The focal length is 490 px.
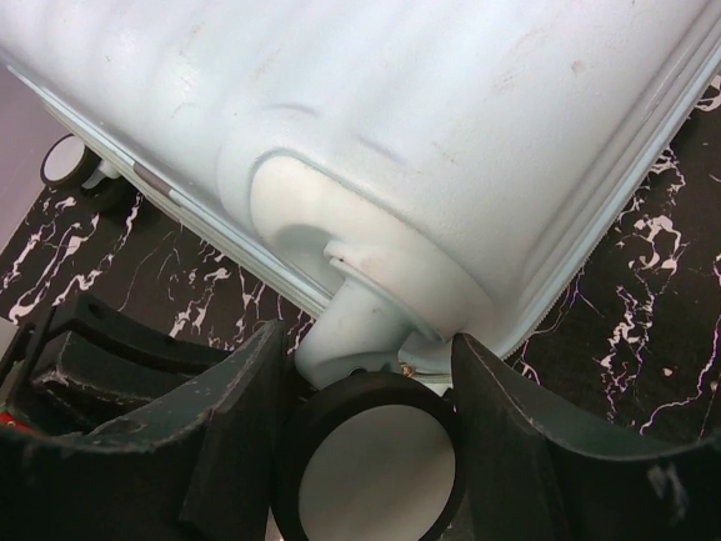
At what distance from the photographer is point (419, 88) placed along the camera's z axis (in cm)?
13.3

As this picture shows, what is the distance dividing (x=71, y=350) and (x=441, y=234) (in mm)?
134

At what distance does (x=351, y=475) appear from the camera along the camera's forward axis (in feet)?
0.410

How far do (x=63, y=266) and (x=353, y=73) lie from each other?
0.416 meters

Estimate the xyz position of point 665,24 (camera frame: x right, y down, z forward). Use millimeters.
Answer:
(84, -68, 132)

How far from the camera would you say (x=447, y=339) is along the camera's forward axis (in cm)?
13.6

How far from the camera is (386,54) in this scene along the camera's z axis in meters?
0.139

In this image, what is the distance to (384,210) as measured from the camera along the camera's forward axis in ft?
0.421

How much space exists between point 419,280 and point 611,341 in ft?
0.814

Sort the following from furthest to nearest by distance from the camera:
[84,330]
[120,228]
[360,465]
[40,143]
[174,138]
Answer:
[40,143]
[120,228]
[84,330]
[174,138]
[360,465]

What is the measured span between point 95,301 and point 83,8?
11.0 cm

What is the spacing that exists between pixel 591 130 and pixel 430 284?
60 millimetres

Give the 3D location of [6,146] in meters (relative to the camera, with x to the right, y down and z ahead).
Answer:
(-0.355, -0.124, 0.503)

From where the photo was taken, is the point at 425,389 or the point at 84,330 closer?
the point at 425,389

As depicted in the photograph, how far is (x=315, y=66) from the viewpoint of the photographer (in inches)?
5.70

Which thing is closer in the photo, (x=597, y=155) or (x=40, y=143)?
(x=597, y=155)

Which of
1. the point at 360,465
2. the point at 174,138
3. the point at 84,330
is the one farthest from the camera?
the point at 84,330

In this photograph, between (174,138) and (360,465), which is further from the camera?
(174,138)

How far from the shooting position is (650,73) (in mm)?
132

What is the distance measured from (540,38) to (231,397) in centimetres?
11.9

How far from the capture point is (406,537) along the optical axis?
5.26 inches

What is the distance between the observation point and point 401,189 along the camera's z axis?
126 millimetres

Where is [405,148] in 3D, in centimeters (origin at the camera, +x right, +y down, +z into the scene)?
(1.2, -3.2, 12.8)
